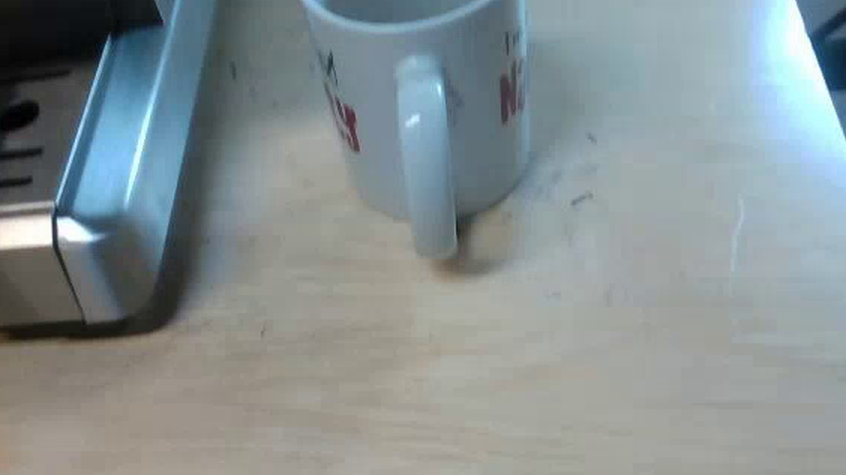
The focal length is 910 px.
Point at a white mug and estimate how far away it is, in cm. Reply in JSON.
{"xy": [425, 71], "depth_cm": 31.1}
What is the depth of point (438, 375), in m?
0.337
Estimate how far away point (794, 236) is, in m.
0.350
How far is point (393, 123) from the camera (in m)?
0.336
